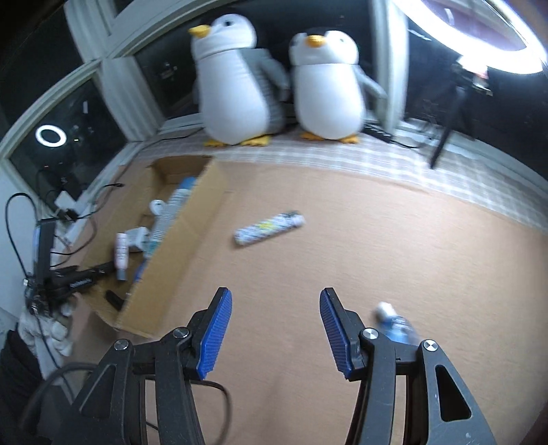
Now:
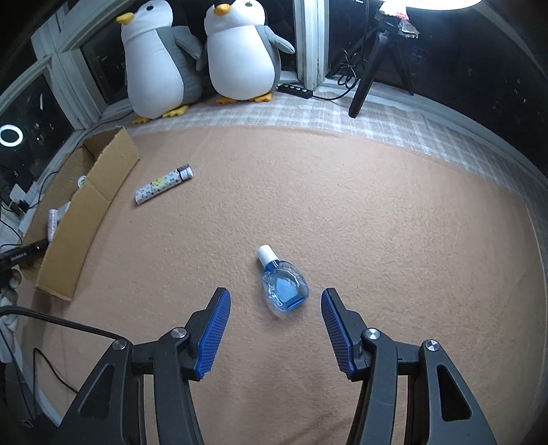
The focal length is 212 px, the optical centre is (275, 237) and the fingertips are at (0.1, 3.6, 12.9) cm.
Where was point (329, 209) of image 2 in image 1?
[428, 268]
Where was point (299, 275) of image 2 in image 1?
[411, 327]
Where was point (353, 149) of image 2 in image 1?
[440, 208]
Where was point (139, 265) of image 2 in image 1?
[252, 313]
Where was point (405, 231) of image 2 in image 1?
[475, 285]
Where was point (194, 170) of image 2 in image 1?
[305, 218]
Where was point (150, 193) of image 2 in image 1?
[259, 238]
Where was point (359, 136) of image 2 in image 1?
[441, 191]
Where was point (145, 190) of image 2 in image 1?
[250, 233]
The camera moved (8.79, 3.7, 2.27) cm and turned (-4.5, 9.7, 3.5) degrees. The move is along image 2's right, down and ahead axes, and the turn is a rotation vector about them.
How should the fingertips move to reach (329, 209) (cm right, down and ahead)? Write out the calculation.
In image 1: (428, 268)
Lens distortion: too large to triangulate
Depth ≈ 20.1 cm
Right of the camera ≈ 5.3 cm
Down from the camera ≈ -2.8 cm
From the fingertips = (right, down, depth) − fingertips = (5.3, -2.8, 20.1) − (0.1, 3.6, 12.9) = (5.2, -6.4, 7.2) cm
Between the fingers? no
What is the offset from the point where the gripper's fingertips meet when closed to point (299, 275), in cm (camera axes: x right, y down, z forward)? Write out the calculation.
In image 1: (411, 327)
Lens distortion: too large to triangulate
Depth ≈ 16.1 cm
Right of the camera = (x − centre x) × depth ÷ focal length = (299 − 275) × 16.1 ÷ 212 = 1.8 cm
Down from the camera = (y − centre y) × depth ÷ focal length = (275 − 237) × 16.1 ÷ 212 = 2.9 cm
From the fingertips = (right, down, depth) − fingertips = (1.8, 2.9, 16.1) − (0.1, 3.6, 12.9) = (1.7, -0.7, 3.2) cm
Between the fingers? no
